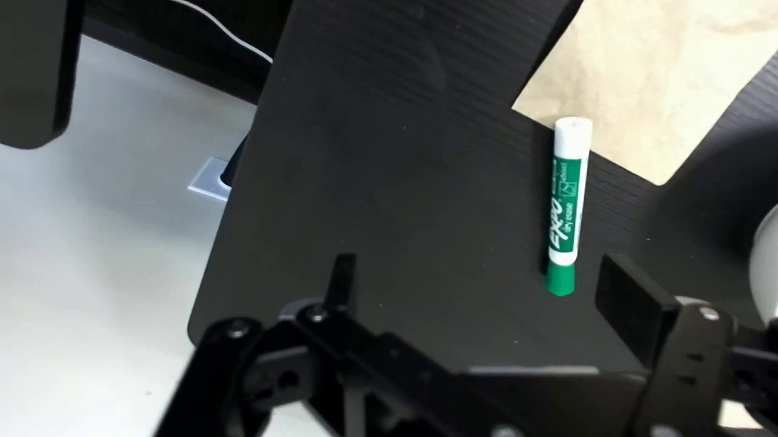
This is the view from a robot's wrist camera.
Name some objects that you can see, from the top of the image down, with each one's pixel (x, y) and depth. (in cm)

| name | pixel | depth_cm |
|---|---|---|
| brown paper | [653, 77] | 23.5 |
| green dry erase marker | [572, 135] | 23.4 |

